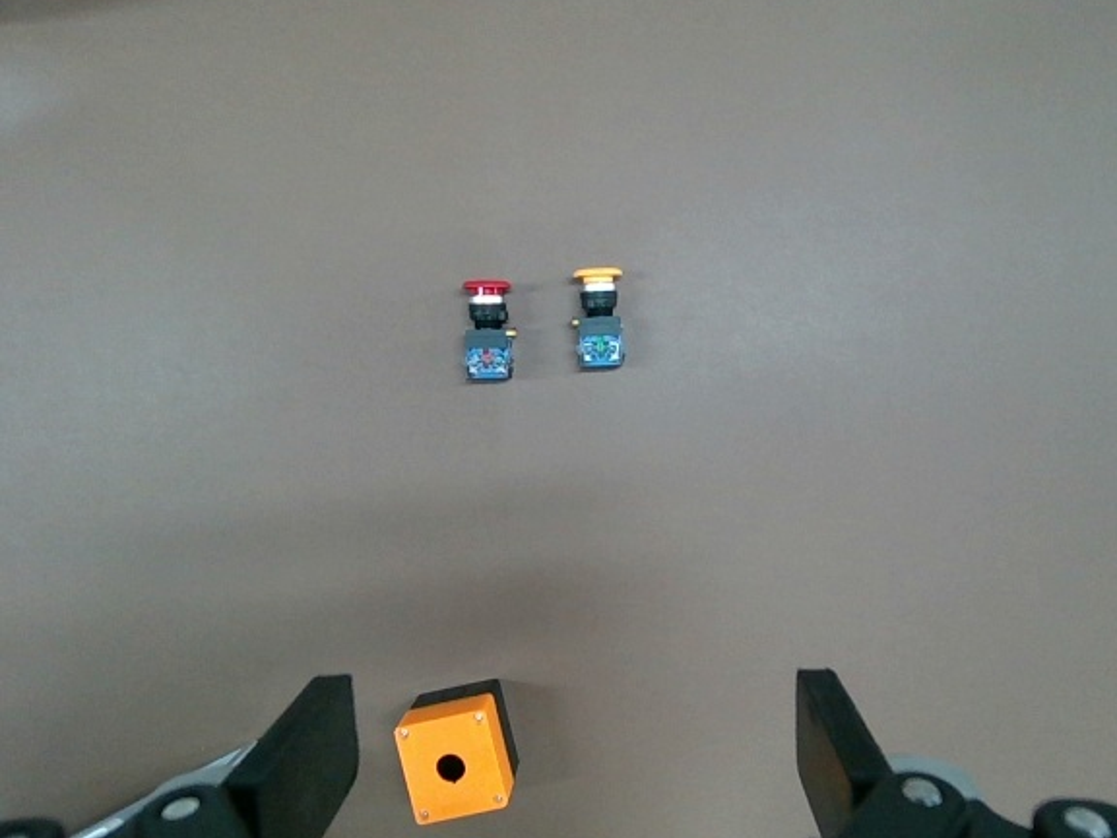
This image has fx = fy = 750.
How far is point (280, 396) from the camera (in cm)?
61.3
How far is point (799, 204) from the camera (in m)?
0.600
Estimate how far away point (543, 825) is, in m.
0.623
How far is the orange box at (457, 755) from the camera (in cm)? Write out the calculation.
Physical span ≈ 9.2 cm
Edges: (443, 692), (471, 813)
Span in the image = √((471 - 443)² + (813 - 692)²) = 124 px
Depth = focal length · physical span / span in the image = 750 · 9.2 / 124 = 55.6 cm
